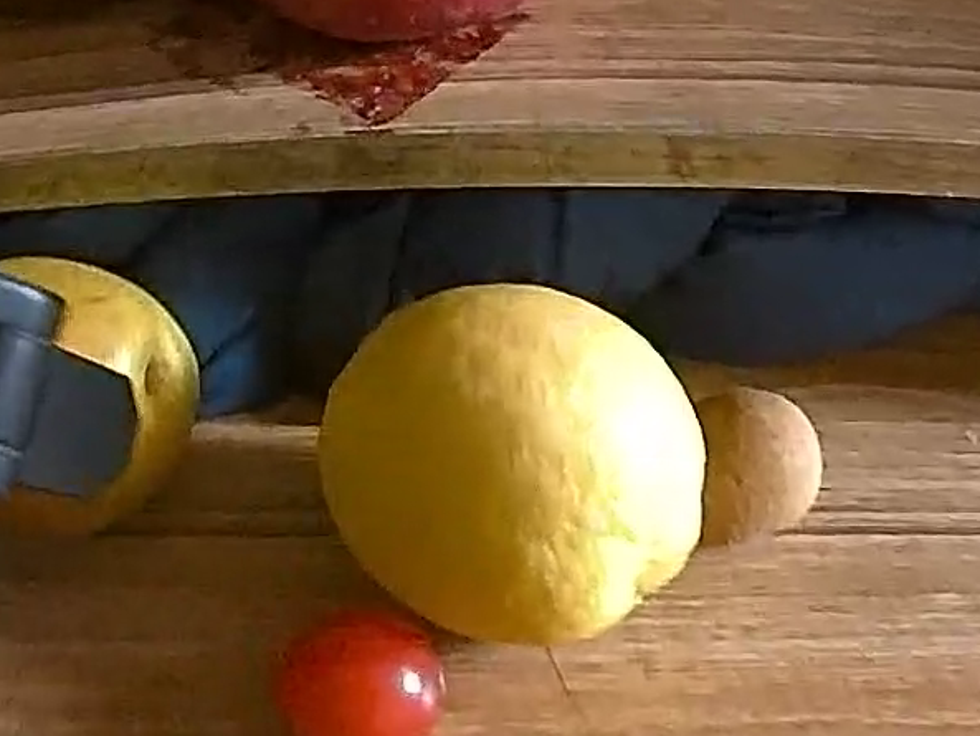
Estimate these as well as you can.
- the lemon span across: 5.7cm
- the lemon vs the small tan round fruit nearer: the lemon
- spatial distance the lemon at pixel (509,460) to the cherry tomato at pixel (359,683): 4.0cm
